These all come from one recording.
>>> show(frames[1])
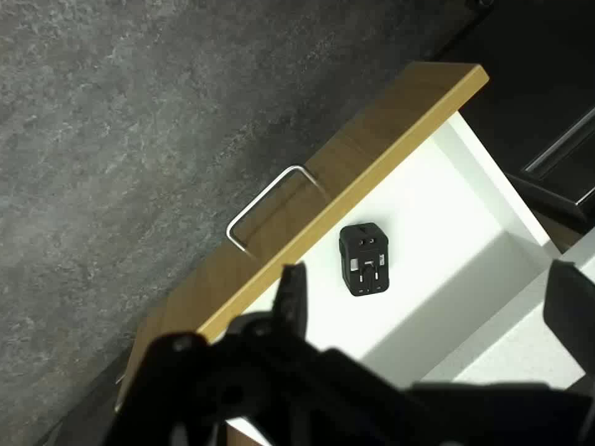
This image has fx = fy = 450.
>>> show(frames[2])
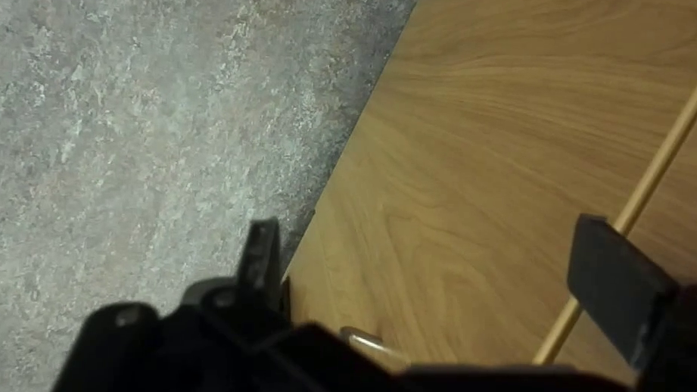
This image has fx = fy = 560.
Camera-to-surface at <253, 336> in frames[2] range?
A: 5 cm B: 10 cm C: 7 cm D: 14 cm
B
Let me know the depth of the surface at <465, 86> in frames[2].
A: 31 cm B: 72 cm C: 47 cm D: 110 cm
C
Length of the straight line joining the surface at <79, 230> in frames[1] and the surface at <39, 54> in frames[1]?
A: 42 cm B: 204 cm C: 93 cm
A
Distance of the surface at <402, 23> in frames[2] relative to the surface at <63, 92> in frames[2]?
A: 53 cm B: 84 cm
A
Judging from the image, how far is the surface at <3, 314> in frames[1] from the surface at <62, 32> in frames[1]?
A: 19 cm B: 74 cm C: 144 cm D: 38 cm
B
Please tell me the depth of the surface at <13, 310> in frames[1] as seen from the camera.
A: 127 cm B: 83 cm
A
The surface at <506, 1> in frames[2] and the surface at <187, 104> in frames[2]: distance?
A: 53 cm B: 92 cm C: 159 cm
A
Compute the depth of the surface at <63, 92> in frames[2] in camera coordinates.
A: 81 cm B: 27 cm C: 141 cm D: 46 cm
A
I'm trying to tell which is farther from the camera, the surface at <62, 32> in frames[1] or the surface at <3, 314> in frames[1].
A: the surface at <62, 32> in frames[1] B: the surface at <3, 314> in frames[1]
B
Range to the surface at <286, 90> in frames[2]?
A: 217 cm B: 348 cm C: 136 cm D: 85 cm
D
